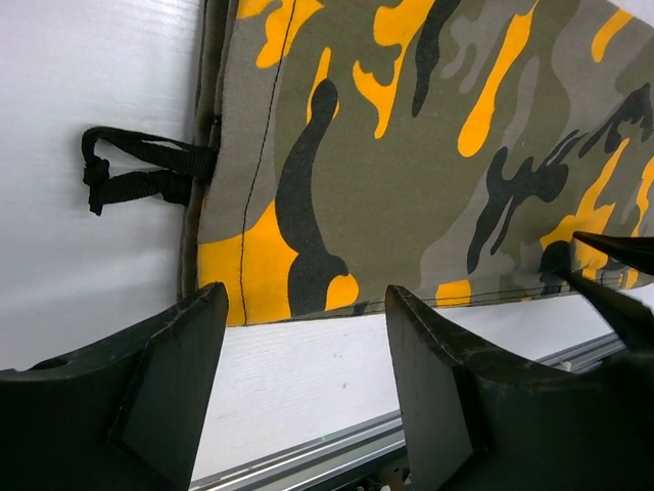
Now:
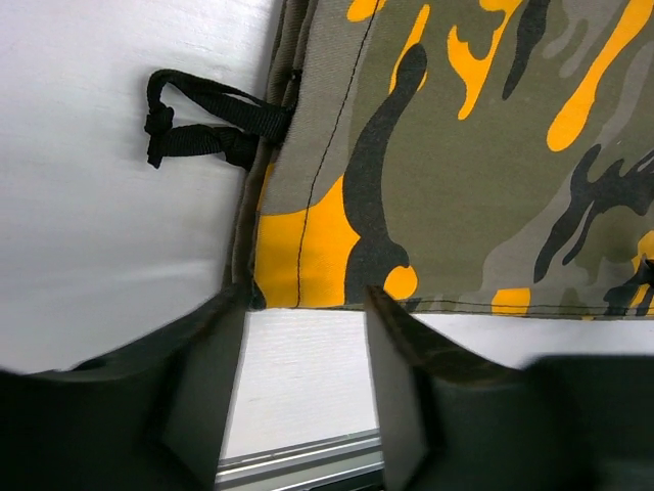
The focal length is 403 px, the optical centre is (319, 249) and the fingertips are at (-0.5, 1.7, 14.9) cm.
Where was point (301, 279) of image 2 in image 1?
[245, 298]
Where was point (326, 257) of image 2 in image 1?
[267, 275]
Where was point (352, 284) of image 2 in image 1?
[295, 298]
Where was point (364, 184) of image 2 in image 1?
[295, 205]
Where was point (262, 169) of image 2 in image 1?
[197, 203]
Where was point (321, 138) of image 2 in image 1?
[247, 170]
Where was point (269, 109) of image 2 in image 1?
[195, 152]
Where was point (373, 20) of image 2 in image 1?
[281, 65]
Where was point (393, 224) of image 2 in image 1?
[329, 238]
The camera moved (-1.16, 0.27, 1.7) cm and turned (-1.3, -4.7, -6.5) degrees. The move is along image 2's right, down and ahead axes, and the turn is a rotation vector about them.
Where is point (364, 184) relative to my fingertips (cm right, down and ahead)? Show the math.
Same point in image 1: (295, 205)
Lens distortion: small
Corrected for the turn = (295, 205) rotated by (1.3, 4.7, 6.5) degrees = (334, 195)
Shift in x = 334 − 364 = -30 px
Pixels from centre = 334 − 319 = 15 px
Depth = (focal length × move right − pixels from centre × move ahead) ÷ shift = (403 × (-1.16) − 15 × 1.7) ÷ (-30) = (-467.48 − 25.5) ÷ (-30) = -492.98 ÷ (-30) = 16.4 cm
Right of the camera = (x − centre x) × depth ÷ focal length = (364 − 319) × 16.4 ÷ 403 = 1.8 cm
Down from the camera = (y − centre y) × depth ÷ focal length = (184 − 249) × 16.4 ÷ 403 = -2.6 cm
From the fingertips = (right, down, depth) − fingertips = (1.8, -2.6, 16.4) − (-0.5, 1.7, 14.9) = (2.3, -4.3, 1.5) cm
Is that point where the fingertips would close? no
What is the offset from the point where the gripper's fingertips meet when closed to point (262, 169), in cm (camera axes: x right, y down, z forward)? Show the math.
Same point in image 1: (197, 203)
Lens distortion: small
Corrected for the turn = (197, 203) rotated by (1.3, 4.7, 6.5) degrees = (238, 183)
Shift in x = 238 − 262 = -24 px
Pixels from centre = 238 − 319 = -81 px
Depth = (focal length × move right − pixels from centre × move ahead) ÷ shift = (403 × (-1.16) − (-81) × 1.7) ÷ (-24) = (-467.48 − (-137.7)) ÷ (-24) = -329.78 ÷ (-24) = 13.7 cm
Right of the camera = (x − centre x) × depth ÷ focal length = (262 − 319) × 13.7 ÷ 403 = -1.9 cm
Down from the camera = (y − centre y) × depth ÷ focal length = (169 − 249) × 13.7 ÷ 403 = -2.7 cm
From the fingertips = (right, down, depth) − fingertips = (-1.9, -2.7, 13.7) − (-0.5, 1.7, 14.9) = (-1.4, -4.4, -1.2) cm
Is that point where the fingertips would close? no
